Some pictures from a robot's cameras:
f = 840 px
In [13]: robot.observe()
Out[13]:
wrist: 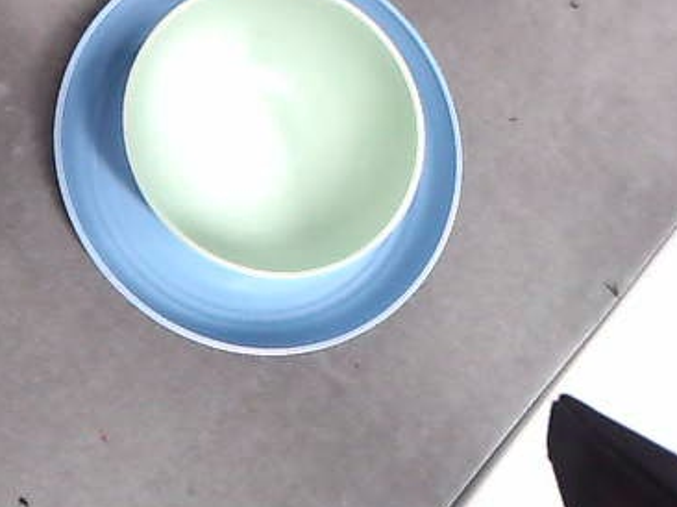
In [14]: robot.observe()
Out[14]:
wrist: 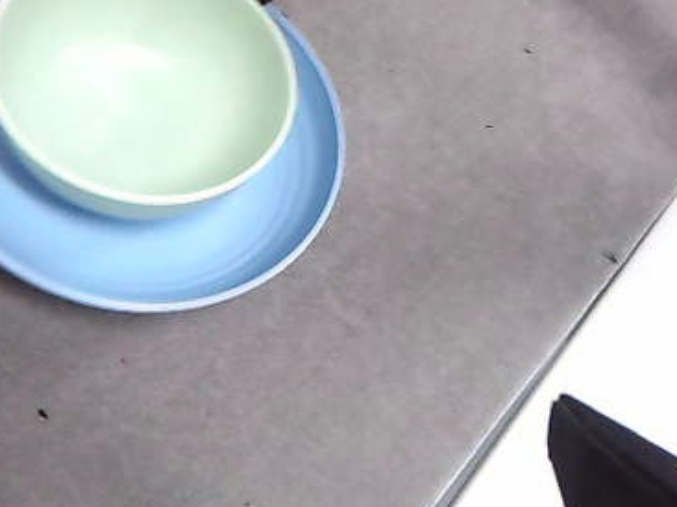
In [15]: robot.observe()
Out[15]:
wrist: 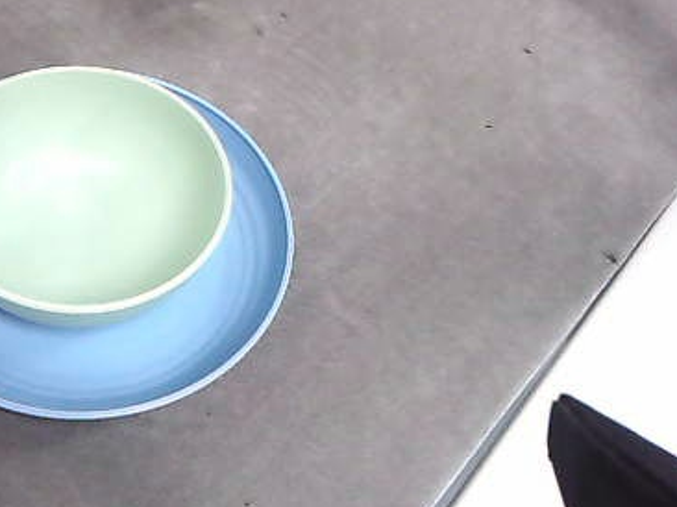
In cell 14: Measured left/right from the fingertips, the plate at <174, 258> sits 34 mm left.
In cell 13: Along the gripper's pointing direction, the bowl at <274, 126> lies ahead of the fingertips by 307 mm.
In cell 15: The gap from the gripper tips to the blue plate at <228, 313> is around 284 mm.
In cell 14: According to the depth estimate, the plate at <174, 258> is 410 mm from the camera.
